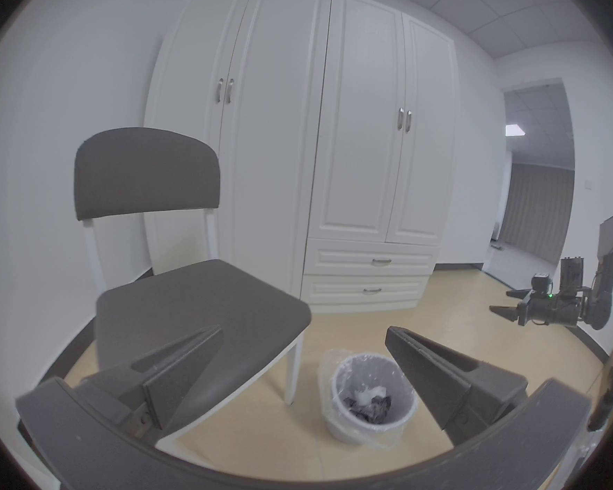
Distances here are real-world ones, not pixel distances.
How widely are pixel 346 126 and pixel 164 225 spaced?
936 millimetres

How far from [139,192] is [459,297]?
6.439ft

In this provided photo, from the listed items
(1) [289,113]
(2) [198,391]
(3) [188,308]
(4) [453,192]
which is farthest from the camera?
(4) [453,192]

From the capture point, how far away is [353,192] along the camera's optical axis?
769 millimetres

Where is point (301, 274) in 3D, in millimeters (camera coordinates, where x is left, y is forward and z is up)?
(24, 876, -143)

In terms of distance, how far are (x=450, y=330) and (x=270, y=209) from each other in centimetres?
123.5

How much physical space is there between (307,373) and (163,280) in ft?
1.995

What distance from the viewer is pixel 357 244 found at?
0.845 meters

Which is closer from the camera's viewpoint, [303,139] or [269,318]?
[269,318]

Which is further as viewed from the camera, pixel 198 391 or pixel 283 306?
pixel 283 306

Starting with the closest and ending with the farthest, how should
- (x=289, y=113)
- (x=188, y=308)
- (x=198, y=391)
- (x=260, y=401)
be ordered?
(x=198, y=391)
(x=188, y=308)
(x=260, y=401)
(x=289, y=113)

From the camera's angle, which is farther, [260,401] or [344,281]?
[344,281]

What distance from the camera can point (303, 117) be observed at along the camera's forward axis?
0.634 m

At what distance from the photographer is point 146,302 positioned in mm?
280

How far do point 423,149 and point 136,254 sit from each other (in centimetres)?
170.5

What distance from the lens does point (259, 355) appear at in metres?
0.240

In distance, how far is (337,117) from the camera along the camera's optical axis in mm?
649

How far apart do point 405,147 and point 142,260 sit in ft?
5.335

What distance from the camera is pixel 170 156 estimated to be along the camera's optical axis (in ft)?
1.152

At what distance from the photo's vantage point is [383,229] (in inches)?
33.31

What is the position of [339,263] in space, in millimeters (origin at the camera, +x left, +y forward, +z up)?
(-160, 871, -92)

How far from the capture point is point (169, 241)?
28.87 inches

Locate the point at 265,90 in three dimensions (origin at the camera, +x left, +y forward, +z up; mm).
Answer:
(165, 576, 627)
